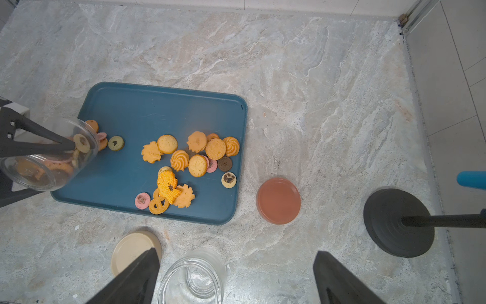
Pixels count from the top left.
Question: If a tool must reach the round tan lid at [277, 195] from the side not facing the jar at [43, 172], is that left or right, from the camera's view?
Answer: right

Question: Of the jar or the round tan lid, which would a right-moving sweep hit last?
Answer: the round tan lid

